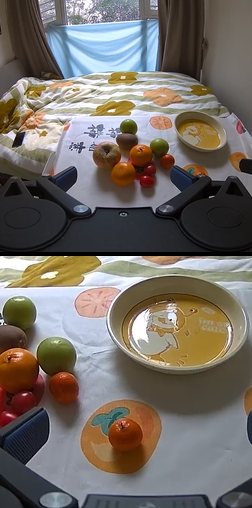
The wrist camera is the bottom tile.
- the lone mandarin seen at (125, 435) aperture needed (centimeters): 3.8
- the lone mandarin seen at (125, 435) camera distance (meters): 0.317
